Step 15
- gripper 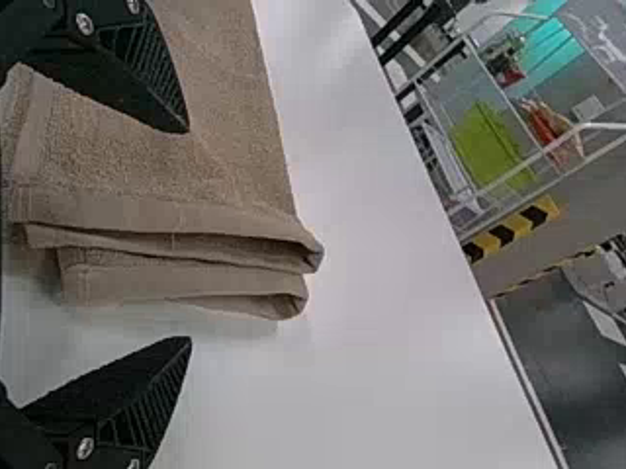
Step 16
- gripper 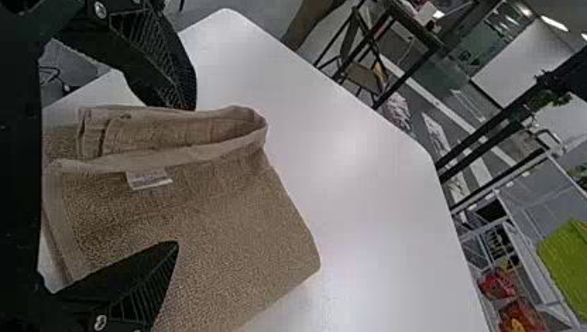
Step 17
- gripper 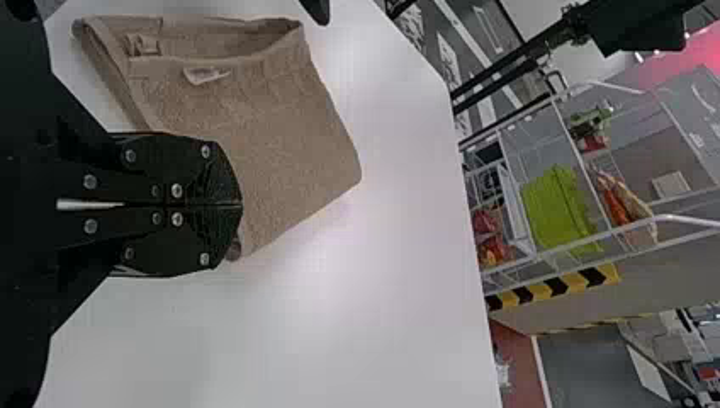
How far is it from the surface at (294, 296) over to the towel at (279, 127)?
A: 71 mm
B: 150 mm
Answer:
B: 150 mm
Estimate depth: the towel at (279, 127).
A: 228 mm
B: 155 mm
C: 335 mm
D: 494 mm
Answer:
C: 335 mm
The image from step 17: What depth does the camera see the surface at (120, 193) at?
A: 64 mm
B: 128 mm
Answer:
B: 128 mm
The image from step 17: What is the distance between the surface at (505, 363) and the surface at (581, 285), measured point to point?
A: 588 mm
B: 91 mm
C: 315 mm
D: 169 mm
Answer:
A: 588 mm
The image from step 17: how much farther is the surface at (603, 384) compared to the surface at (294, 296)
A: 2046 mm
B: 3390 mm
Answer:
B: 3390 mm
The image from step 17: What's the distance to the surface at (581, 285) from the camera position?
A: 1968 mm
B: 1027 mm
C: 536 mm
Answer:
A: 1968 mm
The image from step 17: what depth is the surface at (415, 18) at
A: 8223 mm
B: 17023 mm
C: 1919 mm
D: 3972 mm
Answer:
D: 3972 mm
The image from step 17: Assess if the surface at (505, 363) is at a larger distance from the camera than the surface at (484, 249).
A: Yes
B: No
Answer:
A: Yes
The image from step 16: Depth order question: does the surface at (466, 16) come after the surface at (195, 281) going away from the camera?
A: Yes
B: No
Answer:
A: Yes
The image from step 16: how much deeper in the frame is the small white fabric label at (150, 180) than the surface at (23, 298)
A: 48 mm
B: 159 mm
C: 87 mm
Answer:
B: 159 mm
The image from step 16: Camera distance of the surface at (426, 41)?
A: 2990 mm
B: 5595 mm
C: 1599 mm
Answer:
C: 1599 mm
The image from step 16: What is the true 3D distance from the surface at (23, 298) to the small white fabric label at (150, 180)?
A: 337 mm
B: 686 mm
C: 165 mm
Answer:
C: 165 mm
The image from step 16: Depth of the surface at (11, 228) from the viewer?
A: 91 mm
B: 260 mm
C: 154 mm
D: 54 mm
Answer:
A: 91 mm
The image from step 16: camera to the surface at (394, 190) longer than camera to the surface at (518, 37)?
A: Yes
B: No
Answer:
B: No
